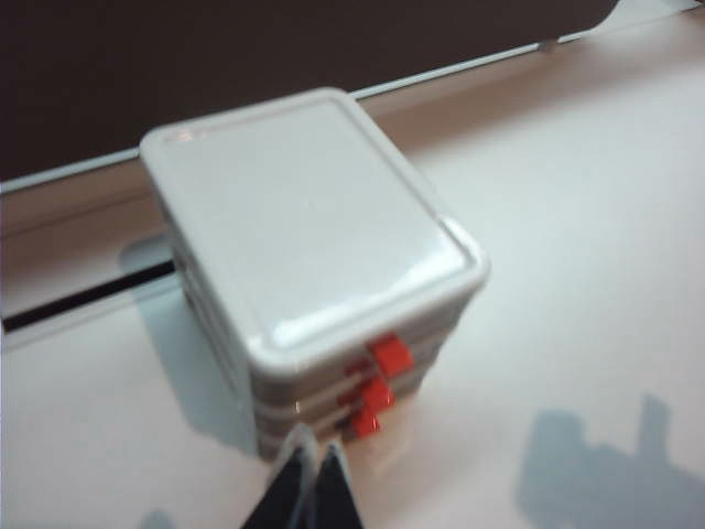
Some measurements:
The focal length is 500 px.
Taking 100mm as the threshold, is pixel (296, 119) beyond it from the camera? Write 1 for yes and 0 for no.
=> 1
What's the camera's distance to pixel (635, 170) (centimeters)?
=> 56.0cm.
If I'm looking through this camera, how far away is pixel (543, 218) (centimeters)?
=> 49.8cm.
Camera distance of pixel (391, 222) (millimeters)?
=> 260mm.
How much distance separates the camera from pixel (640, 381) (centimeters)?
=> 40.5cm.
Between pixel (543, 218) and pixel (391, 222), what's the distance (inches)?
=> 11.4in.
